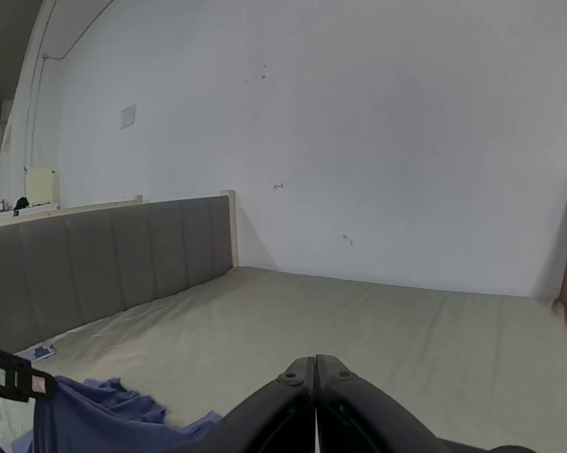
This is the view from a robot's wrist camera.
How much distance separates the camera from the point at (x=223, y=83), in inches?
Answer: It's roughly 53.3 inches from the lens.
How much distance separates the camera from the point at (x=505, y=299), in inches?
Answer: It's roughly 29.7 inches from the lens.
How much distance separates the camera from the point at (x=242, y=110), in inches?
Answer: It's roughly 51.6 inches from the lens.
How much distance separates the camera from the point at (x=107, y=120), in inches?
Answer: It's roughly 81.9 inches from the lens.
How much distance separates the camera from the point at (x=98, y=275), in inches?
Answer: It's roughly 30.4 inches from the lens.
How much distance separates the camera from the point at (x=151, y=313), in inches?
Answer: It's roughly 33.1 inches from the lens.
